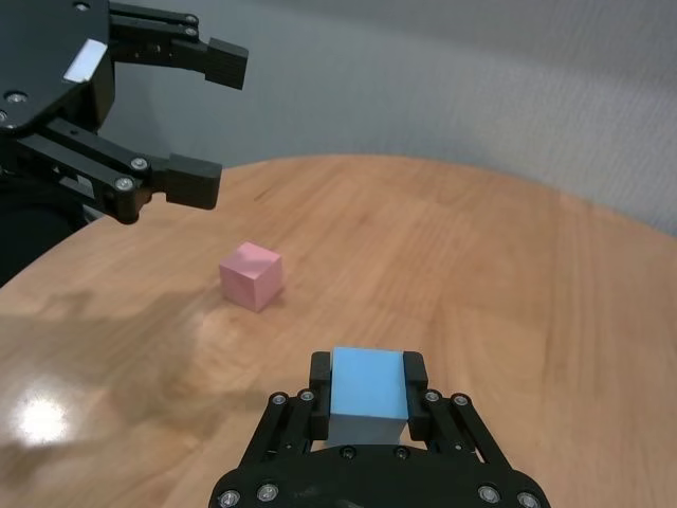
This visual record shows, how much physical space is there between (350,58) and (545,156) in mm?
284

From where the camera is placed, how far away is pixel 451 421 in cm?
12.9

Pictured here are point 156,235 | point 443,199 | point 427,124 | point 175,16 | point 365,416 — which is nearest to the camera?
point 365,416

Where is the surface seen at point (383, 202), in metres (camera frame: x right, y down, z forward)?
(0.044, -0.053, 0.412)

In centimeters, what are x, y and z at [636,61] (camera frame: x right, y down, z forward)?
(26.9, -17.5, 37.3)

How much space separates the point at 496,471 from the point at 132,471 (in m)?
0.171

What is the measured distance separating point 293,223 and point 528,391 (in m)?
0.225

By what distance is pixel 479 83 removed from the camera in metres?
0.470

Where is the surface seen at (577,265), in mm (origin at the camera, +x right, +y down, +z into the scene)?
(202, 7, 351)

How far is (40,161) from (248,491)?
120 millimetres

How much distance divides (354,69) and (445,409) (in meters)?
0.530

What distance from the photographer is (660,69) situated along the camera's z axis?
36.5 centimetres

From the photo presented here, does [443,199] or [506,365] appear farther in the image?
[443,199]

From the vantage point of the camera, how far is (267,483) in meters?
0.104

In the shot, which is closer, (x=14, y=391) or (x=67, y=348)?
(x=14, y=391)

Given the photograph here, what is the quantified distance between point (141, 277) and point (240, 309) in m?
0.081

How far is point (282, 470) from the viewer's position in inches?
4.21

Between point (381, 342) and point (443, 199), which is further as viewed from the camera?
point (443, 199)

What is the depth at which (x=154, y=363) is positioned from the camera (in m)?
0.244

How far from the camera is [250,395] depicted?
0.232m

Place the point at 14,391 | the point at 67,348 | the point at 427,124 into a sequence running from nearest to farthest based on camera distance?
the point at 14,391 → the point at 67,348 → the point at 427,124

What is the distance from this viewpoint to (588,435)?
0.739 ft

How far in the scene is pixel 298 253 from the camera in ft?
1.108
